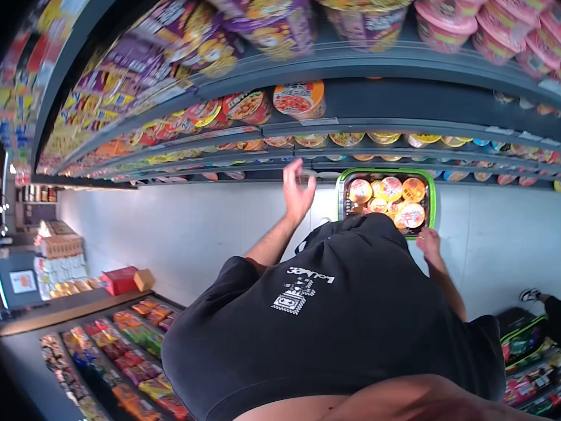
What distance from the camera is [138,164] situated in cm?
124.1

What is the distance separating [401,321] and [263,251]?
375mm

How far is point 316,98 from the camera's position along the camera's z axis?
489 mm

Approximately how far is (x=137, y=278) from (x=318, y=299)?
2854 mm

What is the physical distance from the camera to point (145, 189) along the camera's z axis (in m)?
2.489

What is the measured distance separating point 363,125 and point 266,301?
505mm

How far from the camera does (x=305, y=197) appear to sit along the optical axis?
1.912ft

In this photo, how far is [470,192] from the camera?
45.64 inches

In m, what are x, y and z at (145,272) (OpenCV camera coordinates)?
(-1.760, 0.790, 2.416)

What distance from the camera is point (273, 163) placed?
130.6 cm

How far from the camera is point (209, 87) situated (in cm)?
37.8

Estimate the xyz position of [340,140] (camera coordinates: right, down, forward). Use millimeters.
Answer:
(213, -254, 756)

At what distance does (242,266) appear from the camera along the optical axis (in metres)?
0.440

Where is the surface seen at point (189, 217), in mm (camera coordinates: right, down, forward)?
(-907, 74, 2094)

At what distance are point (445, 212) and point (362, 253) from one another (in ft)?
4.524

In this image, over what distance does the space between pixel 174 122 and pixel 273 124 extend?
0.347 meters

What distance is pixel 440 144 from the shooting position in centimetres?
65.9
